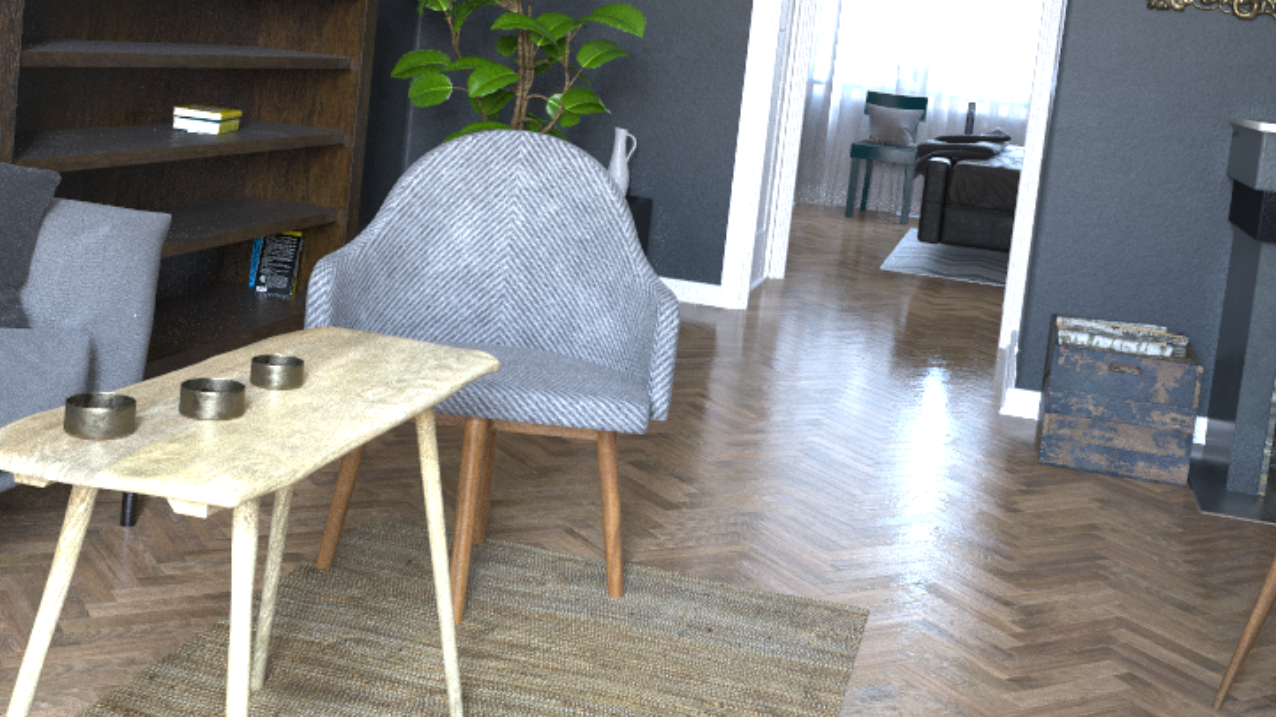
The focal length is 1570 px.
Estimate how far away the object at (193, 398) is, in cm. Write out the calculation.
Edges: (64, 426), (303, 374)
Actual size ≈ 27.9 cm
Apparent size = sqrt((303 - 64)^2 + (426 - 374)^2) = 245 px
Distance from the camera = focal length * actual size / apparent size = 1570 * 27.9 / 245 = 178.8 cm
